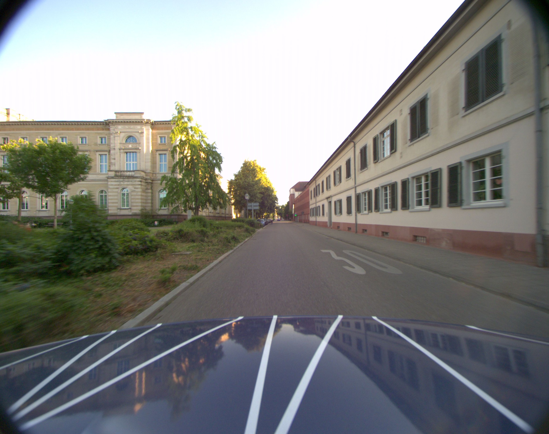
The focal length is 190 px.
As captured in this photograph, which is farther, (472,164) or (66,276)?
(472,164)

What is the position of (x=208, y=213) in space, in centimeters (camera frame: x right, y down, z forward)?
(-1687, -135, 4867)

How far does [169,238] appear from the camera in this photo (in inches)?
397

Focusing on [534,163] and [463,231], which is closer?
[534,163]

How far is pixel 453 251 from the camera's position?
24.2 ft

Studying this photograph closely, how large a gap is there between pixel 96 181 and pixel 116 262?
39666 millimetres

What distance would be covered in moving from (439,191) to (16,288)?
487 inches

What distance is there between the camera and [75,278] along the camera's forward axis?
13.5ft

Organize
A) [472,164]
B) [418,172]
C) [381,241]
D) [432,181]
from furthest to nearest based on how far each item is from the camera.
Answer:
[381,241] > [418,172] > [432,181] > [472,164]

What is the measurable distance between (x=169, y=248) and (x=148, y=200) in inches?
1215

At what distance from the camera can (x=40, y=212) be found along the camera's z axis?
1303 inches

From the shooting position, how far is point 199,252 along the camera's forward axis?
8.03 meters

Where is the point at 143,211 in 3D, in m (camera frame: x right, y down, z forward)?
(-20.70, -1.15, 30.20)

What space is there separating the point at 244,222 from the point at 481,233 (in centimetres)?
1835

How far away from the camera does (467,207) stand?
686 centimetres

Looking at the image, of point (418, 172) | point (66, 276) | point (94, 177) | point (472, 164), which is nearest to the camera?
point (66, 276)

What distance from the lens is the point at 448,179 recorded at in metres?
7.58

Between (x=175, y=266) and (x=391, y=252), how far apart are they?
28.3 feet

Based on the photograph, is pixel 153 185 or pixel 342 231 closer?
pixel 342 231

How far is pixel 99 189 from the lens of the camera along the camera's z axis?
109 ft

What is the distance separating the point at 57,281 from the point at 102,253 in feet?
3.48

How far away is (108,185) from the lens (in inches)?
1235

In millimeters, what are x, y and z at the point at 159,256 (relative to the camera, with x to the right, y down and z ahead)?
(-3813, 1210, 6333)
